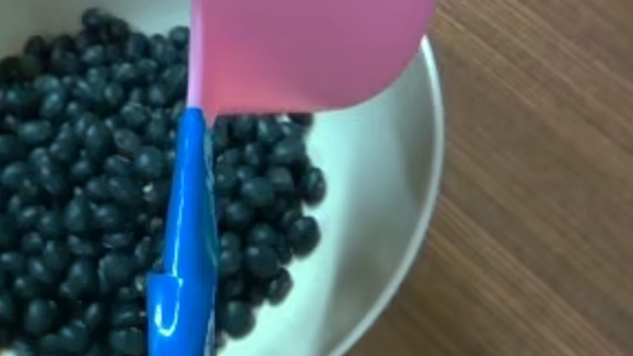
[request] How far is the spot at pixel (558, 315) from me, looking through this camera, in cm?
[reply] 27.4 centimeters from the camera.
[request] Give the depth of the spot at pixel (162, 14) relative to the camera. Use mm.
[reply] I'd say 246 millimeters.
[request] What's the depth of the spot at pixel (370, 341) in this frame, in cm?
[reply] Estimated at 26.0 centimeters.
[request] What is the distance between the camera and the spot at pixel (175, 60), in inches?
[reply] Depth: 9.3 inches.
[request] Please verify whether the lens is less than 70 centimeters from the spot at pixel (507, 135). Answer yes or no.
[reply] Yes.
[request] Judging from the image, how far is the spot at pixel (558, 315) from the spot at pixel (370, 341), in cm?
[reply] About 6.8 centimeters.
